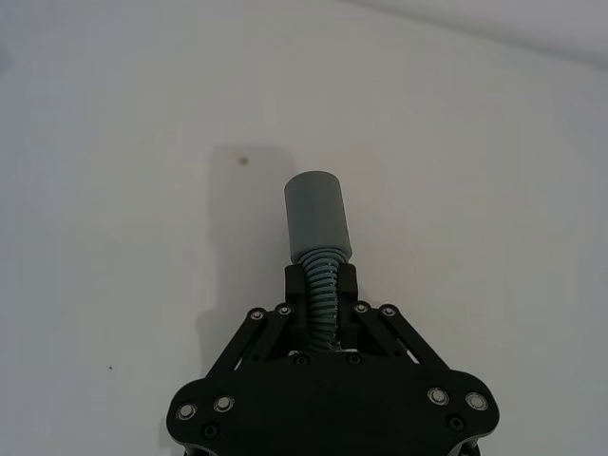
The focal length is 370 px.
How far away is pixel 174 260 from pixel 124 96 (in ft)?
0.325

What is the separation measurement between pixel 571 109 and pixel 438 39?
0.083 m

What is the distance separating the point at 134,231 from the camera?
0.175m

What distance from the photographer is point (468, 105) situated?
20.1cm

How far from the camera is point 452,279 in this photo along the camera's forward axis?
169mm

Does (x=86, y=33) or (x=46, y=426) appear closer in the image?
(x=46, y=426)

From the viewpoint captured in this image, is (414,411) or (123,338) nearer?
(414,411)

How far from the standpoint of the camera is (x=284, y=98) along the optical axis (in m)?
0.201

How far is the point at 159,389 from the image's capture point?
0.502ft

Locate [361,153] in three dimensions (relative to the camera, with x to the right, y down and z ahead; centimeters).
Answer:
(2.8, -3.8, 19.1)

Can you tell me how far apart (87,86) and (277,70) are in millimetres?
105

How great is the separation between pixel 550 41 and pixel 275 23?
6.35 inches

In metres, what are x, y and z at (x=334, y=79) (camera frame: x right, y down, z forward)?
(0.016, -0.082, 0.206)

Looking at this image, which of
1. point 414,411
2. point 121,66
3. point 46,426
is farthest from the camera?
point 121,66

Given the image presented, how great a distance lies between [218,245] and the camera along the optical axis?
0.568ft

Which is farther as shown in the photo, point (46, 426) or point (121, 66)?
point (121, 66)

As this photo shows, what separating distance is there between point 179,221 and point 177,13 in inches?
5.27

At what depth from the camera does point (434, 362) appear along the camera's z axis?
12.5cm

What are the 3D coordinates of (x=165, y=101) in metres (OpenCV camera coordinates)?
(-0.075, -0.068, 0.200)

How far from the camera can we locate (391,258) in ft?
0.564

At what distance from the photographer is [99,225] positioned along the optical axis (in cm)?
17.6

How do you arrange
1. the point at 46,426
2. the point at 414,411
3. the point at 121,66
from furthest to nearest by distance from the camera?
the point at 121,66 > the point at 46,426 > the point at 414,411

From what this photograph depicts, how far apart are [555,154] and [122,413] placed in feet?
0.779
